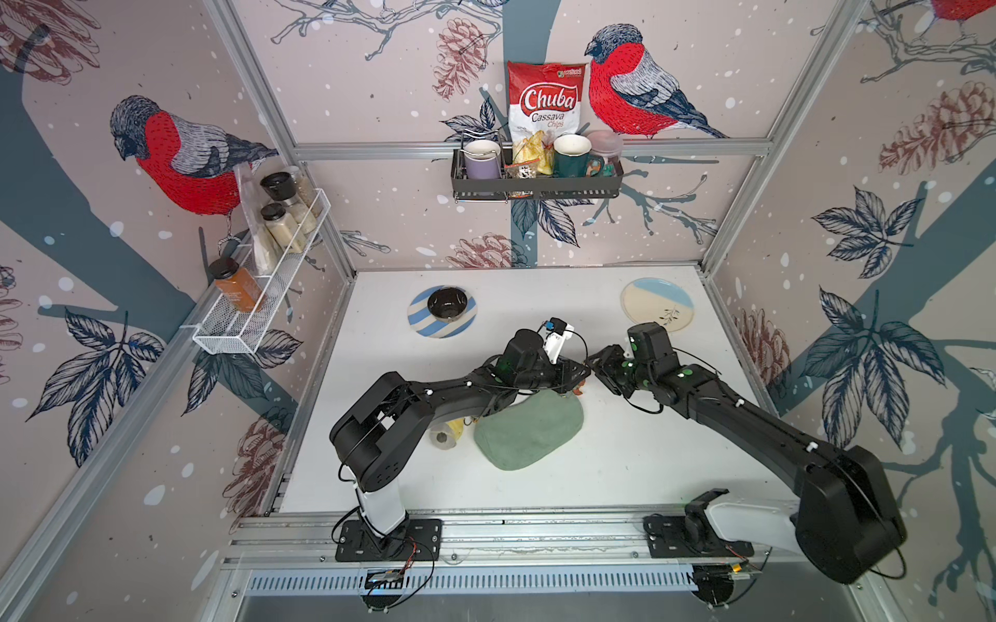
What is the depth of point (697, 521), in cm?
65.6
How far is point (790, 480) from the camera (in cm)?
45.6
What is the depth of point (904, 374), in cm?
66.0
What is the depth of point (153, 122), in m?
0.604
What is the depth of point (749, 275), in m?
1.076
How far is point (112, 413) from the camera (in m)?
0.536
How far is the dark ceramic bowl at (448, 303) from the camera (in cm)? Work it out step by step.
Real span: about 11.6 cm
Edge pixels: (427, 303), (468, 303)
Span in the image = 468 - 427 = 41 px
Focal length: about 380 px
Depth = focal length * real span / span in the image = 380 * 11.6 / 41 = 107.5 cm
